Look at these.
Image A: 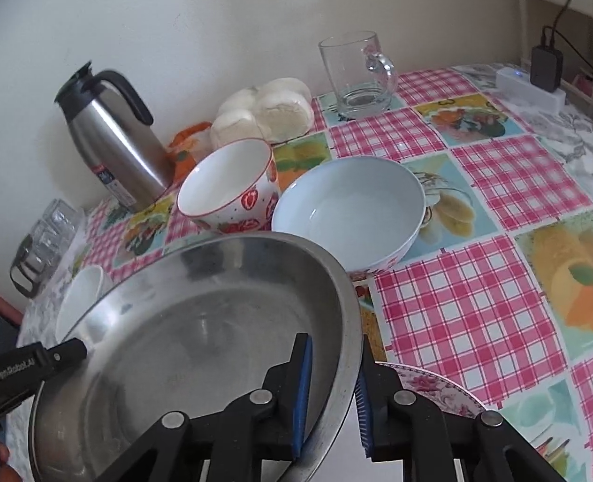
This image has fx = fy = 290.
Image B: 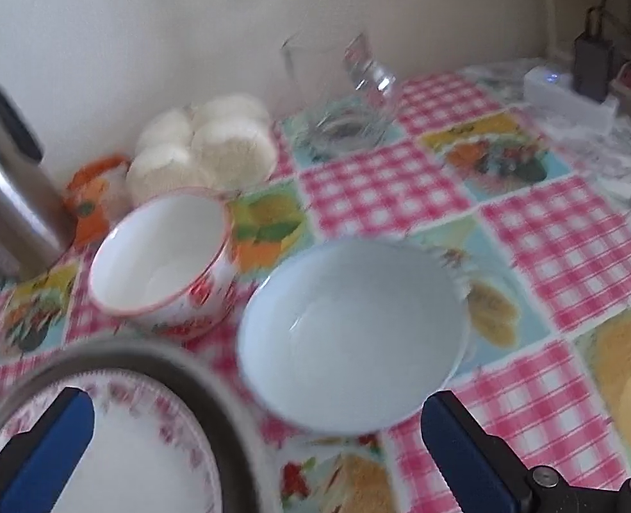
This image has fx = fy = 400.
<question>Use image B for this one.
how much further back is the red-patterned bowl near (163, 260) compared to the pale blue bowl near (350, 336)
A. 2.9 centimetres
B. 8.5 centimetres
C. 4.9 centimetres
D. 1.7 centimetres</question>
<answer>B</answer>
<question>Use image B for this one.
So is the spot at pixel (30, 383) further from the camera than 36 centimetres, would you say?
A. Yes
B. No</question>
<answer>B</answer>
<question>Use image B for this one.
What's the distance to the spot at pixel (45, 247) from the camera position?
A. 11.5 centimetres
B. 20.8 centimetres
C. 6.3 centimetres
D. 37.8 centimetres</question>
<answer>D</answer>
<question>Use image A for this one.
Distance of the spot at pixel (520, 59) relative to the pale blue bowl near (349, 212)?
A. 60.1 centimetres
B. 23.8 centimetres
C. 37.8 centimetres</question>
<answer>A</answer>
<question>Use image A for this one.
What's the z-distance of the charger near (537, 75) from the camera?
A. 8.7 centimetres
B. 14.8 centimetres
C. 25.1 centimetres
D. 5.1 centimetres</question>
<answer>C</answer>
